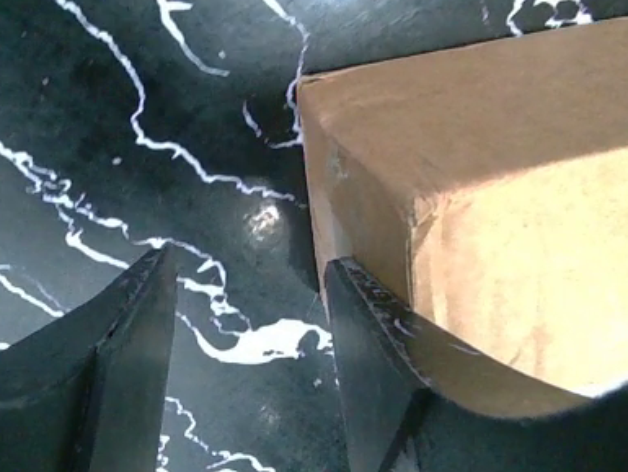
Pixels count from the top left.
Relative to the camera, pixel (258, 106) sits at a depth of 16.0 cm.
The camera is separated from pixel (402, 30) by 16.1 cm.
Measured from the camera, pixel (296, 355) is 20.2 cm away.
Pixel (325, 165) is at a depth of 14.8 cm.
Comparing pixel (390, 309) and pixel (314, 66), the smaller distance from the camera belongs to pixel (390, 309).
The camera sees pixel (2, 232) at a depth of 15.7 cm.
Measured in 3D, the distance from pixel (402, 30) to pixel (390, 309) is 8.3 cm.
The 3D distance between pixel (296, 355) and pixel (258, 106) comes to 8.2 cm.
